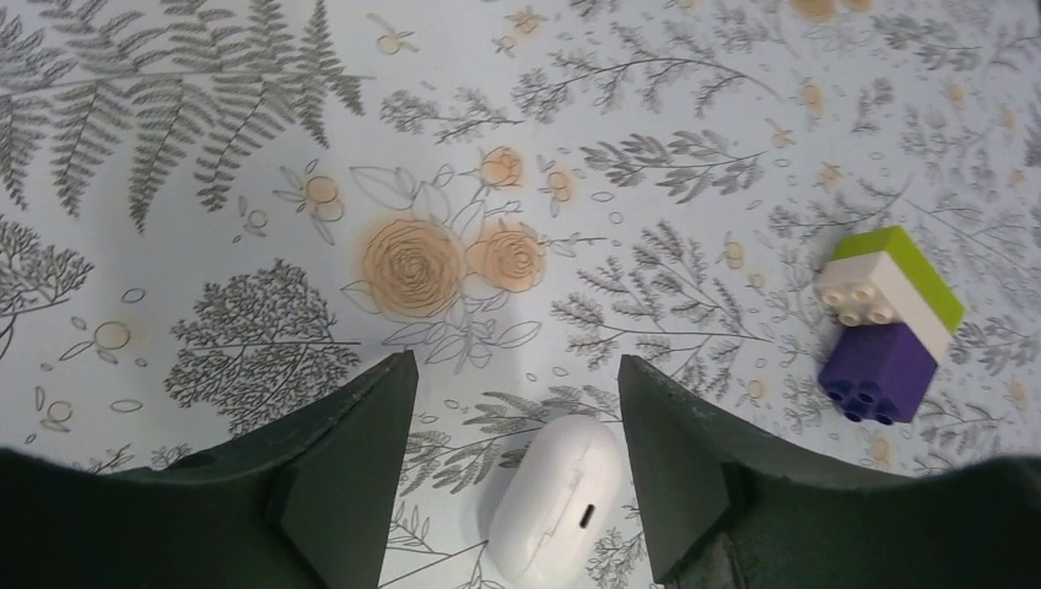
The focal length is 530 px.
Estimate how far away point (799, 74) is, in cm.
29.9
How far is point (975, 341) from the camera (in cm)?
33.1
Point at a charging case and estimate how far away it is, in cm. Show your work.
Pixel: (557, 500)
Opposite edges: (512, 479), (603, 527)
Apparent span = √((603 - 512)² + (527 - 479)²) = 103 px
Physical span ≈ 3.8 cm
Depth = focal length × physical span / apparent span = 530 × 3.8 / 103 = 19.6 cm
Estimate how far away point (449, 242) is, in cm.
21.0
